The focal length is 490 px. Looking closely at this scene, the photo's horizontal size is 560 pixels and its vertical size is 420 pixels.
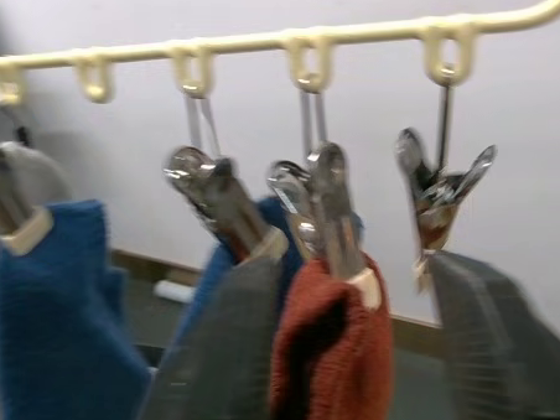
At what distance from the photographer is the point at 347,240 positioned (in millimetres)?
122

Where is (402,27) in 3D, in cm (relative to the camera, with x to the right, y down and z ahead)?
(5.0, -7.4, 19.4)

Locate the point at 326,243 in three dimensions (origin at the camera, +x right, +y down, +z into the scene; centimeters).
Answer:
(1.2, 0.8, 12.1)

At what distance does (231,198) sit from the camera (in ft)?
0.544

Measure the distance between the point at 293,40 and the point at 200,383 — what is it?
17.0 centimetres

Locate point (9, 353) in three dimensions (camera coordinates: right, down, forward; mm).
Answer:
(-112, 60, 206)

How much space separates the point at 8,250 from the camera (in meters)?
0.204

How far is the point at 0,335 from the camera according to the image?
207mm

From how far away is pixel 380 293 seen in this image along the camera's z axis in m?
0.121

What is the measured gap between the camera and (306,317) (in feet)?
0.386

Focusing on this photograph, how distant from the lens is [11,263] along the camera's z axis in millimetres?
204

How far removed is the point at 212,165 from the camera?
15.9 centimetres

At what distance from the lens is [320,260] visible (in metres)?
0.122
